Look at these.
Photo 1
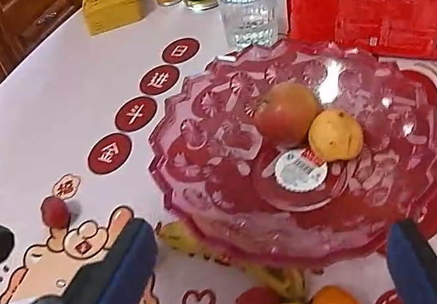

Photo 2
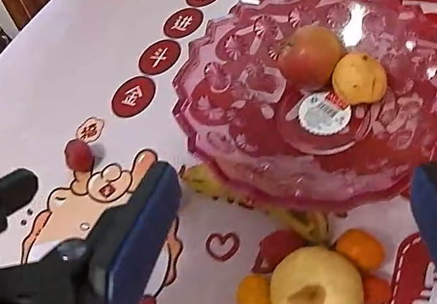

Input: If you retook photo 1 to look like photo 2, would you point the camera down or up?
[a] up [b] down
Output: [b]
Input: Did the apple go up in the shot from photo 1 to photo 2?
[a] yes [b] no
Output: [a]
